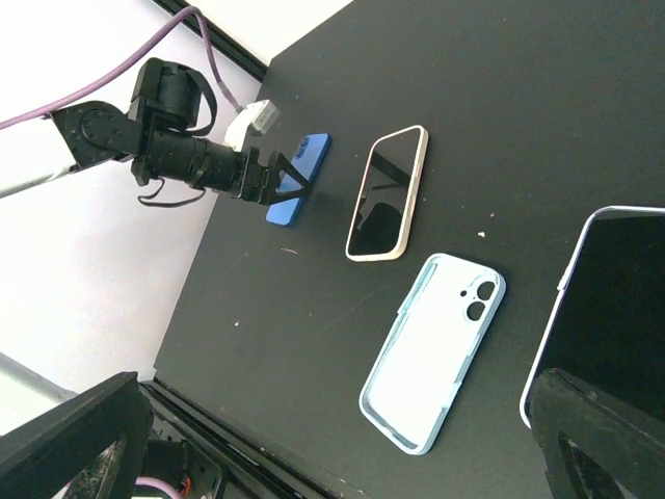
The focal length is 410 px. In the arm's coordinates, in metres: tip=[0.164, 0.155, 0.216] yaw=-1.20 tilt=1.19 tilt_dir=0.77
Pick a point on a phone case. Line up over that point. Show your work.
Phone case: pixel (414, 382)
Going straight down, the gripper lands at: (606, 463)
Offset right in the image ≈ -0.118 m
Offset up in the image ≈ 0.066 m
Image right, in the arm's axes = (cos(yaw), sin(yaw)) = (cos(-1.20), sin(-1.20)) = (0.362, -0.932)
Image up, in the arm's axes = (-sin(yaw), cos(yaw)) = (0.932, 0.362)
Move = offset right * image right + offset up * image up = -0.118 * (0.362, -0.932) + 0.066 * (0.932, 0.362) = (0.019, 0.134) m
New position = tip + move = (0.164, 0.155) + (0.019, 0.134) = (0.183, 0.289) m
Distance to move = sqrt(0.019^2 + 0.134^2) = 0.135 m
Lined up before the move (within 0.02 m)? 0.135 >= 0.02, so no
